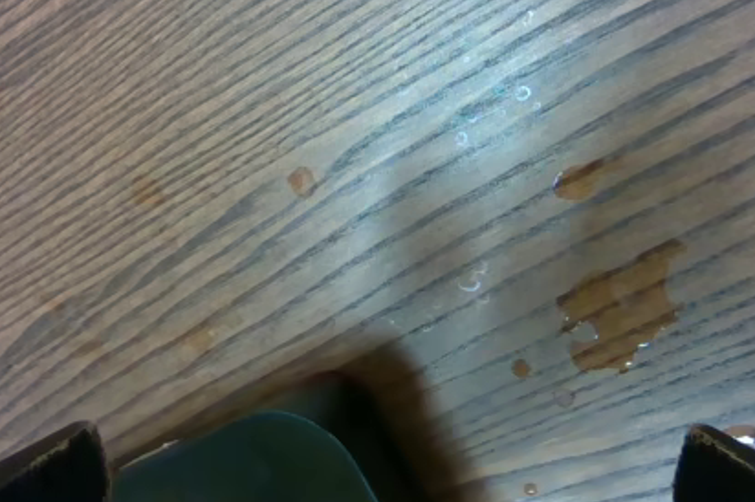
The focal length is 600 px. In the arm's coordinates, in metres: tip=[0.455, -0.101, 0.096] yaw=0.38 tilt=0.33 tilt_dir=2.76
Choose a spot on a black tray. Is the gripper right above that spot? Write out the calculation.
Black tray: pixel (268, 497)
Going straight down, the gripper lands at: (465, 284)
Error right in the picture ≈ -0.053 m
Error up in the picture ≈ -0.061 m
Picture right, in the arm's axes = (cos(yaw), sin(yaw)) = (cos(0.38), sin(0.38)) = (0.929, 0.371)
Picture up, in the arm's axes = (-sin(yaw), cos(yaw)) = (-0.371, 0.929)
Move = error right · picture right + error up · picture up = -0.053 · (0.929, 0.371) + (-0.061) · (-0.371, 0.929) = (-0.027, -0.076) m
Target = tip + move = (0.455, -0.101) + (-0.027, -0.076) = (0.428, -0.177) m
Distance to move = √((-0.027)² + (-0.076)²) = 0.081 m
Lined up (within 0.02 m)? 0.081 ≥ 0.02, so no
